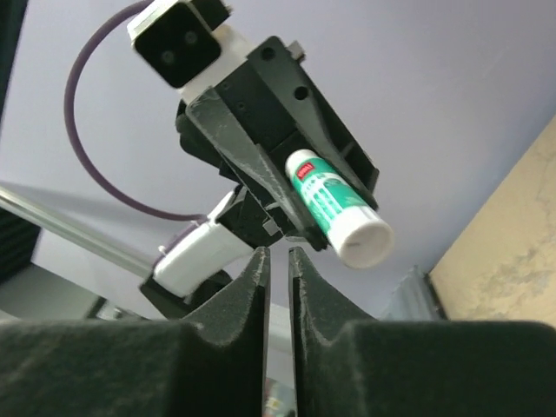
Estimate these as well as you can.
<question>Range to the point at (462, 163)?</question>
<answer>Maybe 27.6 inches.</answer>
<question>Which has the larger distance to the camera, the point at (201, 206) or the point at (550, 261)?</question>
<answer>the point at (201, 206)</answer>
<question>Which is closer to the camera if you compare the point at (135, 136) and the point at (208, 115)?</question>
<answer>The point at (208, 115) is nearer the lens.</answer>
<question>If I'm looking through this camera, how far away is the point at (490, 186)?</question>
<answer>Approximately 27.9 inches.</answer>
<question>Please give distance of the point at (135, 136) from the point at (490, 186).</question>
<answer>About 27.6 inches, straight-line.</answer>
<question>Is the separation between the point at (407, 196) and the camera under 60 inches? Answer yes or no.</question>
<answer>yes</answer>
